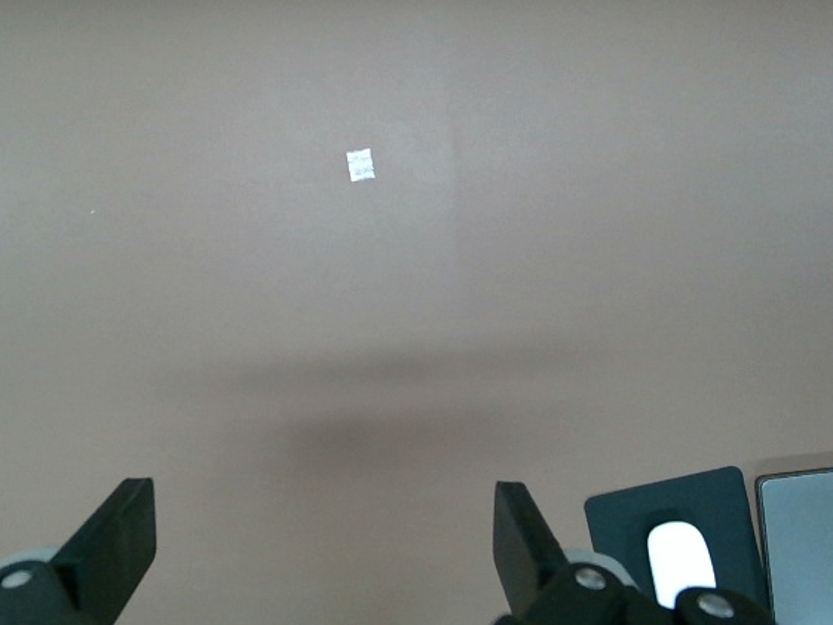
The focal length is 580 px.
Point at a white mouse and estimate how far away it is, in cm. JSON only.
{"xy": [679, 558], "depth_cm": 56.8}
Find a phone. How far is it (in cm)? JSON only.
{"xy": [795, 501], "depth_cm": 57.1}
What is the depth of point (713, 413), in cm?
57.6
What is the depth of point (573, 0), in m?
0.553
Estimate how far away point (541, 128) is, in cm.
56.4
